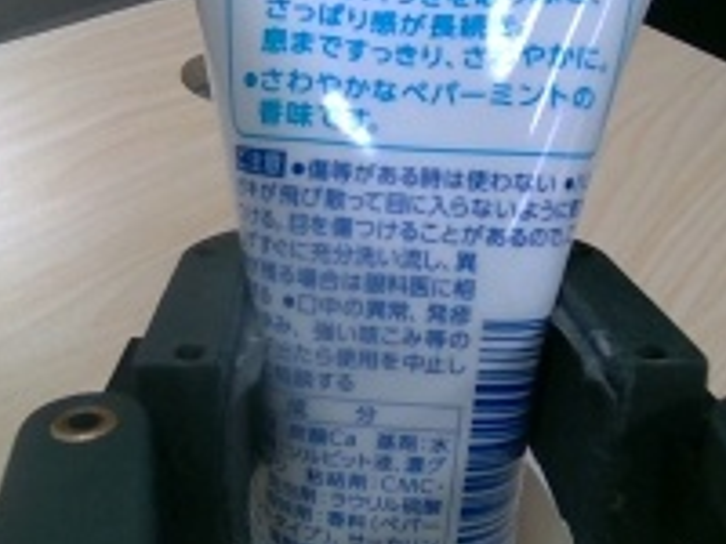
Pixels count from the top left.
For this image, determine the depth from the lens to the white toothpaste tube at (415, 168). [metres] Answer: 0.073 metres
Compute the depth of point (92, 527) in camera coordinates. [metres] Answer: 0.056 metres
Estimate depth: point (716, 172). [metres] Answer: 0.379 metres
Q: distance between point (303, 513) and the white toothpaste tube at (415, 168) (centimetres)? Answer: 3.9 centimetres
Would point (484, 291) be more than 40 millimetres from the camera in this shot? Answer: Yes
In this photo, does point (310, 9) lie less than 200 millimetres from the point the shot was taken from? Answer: Yes
